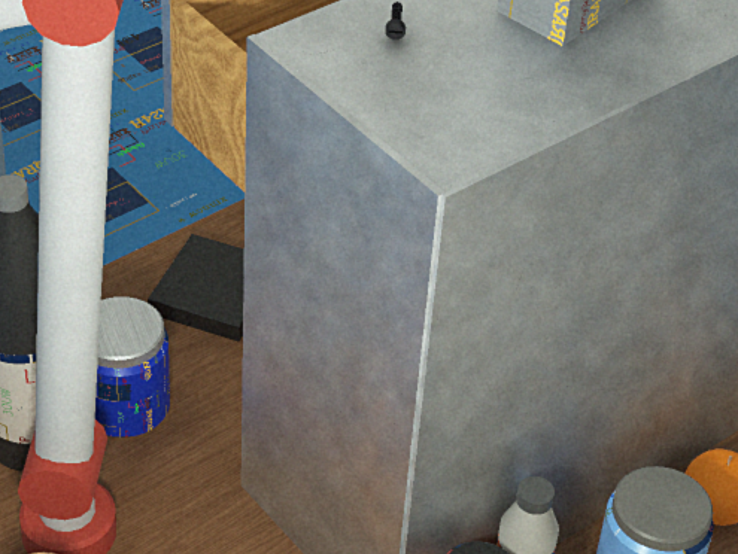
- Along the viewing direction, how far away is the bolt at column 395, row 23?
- 1.30 metres, roughly.
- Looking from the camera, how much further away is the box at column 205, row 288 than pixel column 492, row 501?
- Approximately 0.32 metres.
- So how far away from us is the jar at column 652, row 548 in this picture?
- The jar at column 652, row 548 sits about 1.48 metres away.
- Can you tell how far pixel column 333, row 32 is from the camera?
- It's 1.32 metres away.
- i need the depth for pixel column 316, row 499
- Looks like 1.53 metres.
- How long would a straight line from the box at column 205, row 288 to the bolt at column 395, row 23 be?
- 0.58 metres
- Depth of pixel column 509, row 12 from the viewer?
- Pixel column 509, row 12 sits about 1.34 metres away.
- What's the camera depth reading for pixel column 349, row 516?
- About 1.49 metres.
